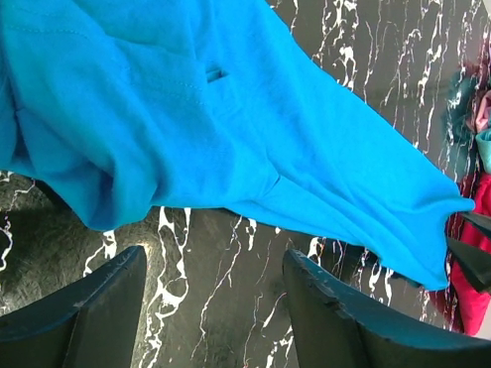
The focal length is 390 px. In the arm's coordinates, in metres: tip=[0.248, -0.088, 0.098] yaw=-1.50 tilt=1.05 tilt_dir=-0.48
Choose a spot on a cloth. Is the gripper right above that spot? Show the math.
Cloth: at (137, 89)
Where the gripper would land: (105, 239)
Error right in the picture ≈ -0.002 m
Error up in the picture ≈ 0.075 m
Picture right, in the arm's axes = (cos(yaw), sin(yaw)) = (cos(-1.50), sin(-1.50)) = (0.071, -0.997)
Picture up, in the arm's axes = (-sin(yaw), cos(yaw)) = (0.997, 0.071)
Move = error right × picture right + error up × picture up = -0.002 × (0.071, -0.997) + 0.075 × (0.997, 0.071) = (0.075, 0.007) m
New position = tip + move = (0.248, -0.088) + (0.075, 0.007) = (0.323, -0.081) m
Length of the move = √(0.075² + 0.007²) = 0.075 m
Lined up (within 0.02 m)? 0.075 ≥ 0.02, so no
